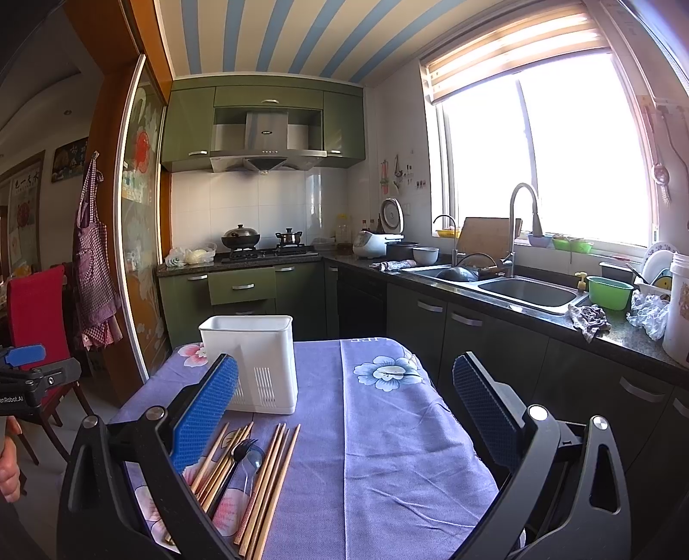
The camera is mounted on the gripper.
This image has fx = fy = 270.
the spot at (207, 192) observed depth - 207 cm.
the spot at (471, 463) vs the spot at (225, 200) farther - The spot at (225, 200).
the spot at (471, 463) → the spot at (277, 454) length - 26 cm.
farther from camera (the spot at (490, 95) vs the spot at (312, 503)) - The spot at (490, 95).
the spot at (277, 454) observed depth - 30 cm.
